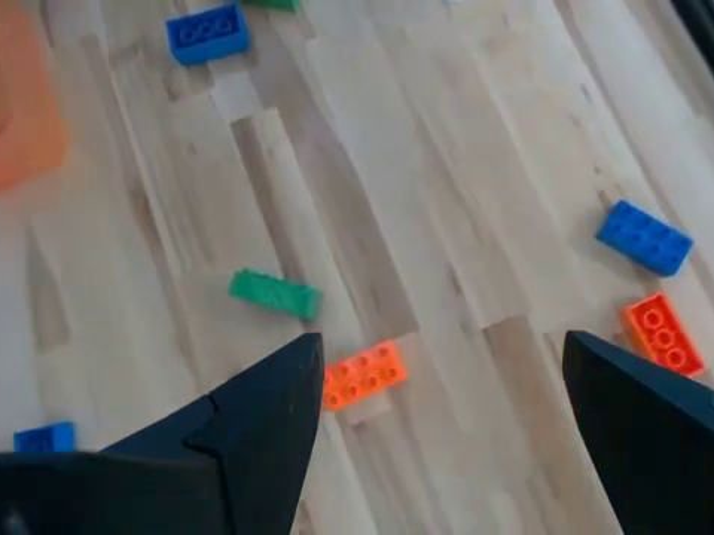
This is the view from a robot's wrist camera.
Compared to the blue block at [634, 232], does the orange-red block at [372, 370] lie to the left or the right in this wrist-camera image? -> left
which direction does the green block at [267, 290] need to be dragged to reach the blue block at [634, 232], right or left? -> right
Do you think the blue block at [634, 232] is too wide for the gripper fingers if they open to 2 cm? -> yes
